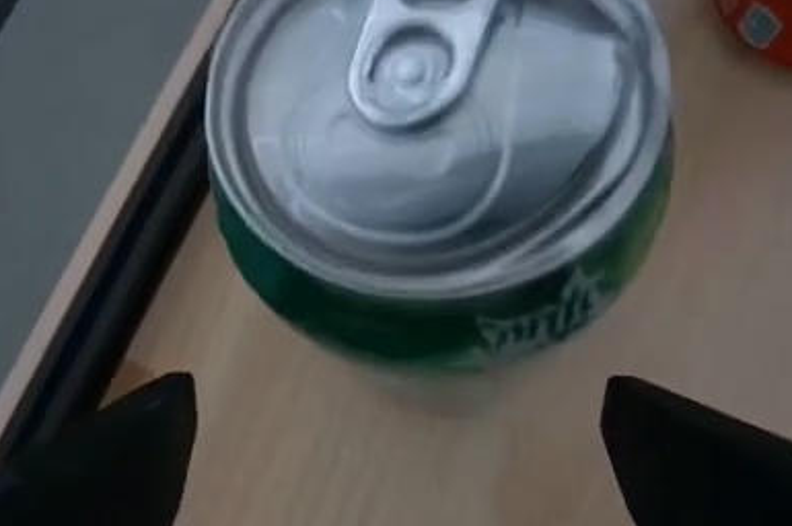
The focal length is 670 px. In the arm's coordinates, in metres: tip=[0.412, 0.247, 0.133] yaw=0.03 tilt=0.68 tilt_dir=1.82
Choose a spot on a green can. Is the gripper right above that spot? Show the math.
Green can: pixel (435, 144)
Going straight down, the gripper lands at: (407, 409)
Error right in the image ≈ 0.008 m
Error up in the image ≈ 0.023 m
Image right, in the arm's axes = (cos(yaw), sin(yaw)) = (cos(0.03), sin(0.03)) = (1.000, 0.030)
Image up, in the arm's axes = (-sin(yaw), cos(yaw)) = (-0.030, 1.000)
Move = error right × image right + error up × image up = 0.008 × (1.000, 0.030) + 0.023 × (-0.030, 1.000) = (0.007, 0.023) m
Goal = tip + move = (0.412, 0.247) + (0.007, 0.023) = (0.419, 0.270) m
Distance to move = √(0.007² + 0.023²) = 0.024 m
Lined up (within 0.02 m)? 0.024 ≥ 0.02, so no
